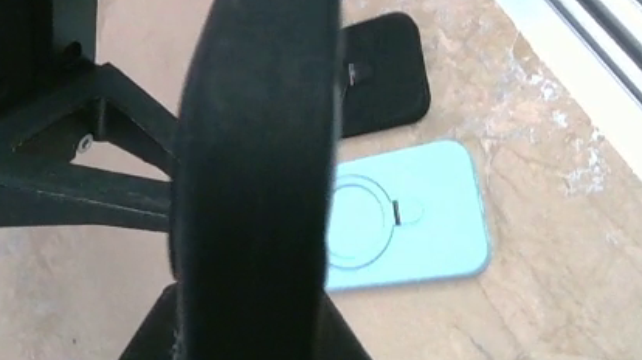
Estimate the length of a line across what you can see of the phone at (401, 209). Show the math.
Actual span ≈ 7.5 cm
Edge pixels: (395, 151), (410, 282)
Span in the image = √((410 − 395)² + (282 − 151)²) = 132 px
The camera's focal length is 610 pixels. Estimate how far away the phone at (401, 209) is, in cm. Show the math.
Depth = focal length × actual span / span in the image = 610 × 7.5 / 132 = 34.7 cm
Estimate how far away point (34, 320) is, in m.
0.499
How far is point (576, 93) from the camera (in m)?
0.330
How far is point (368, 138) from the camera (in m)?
0.385
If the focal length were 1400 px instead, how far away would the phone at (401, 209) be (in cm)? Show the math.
Depth = focal length × actual span / span in the image = 1400 × 7.5 / 132 = 79.5 cm
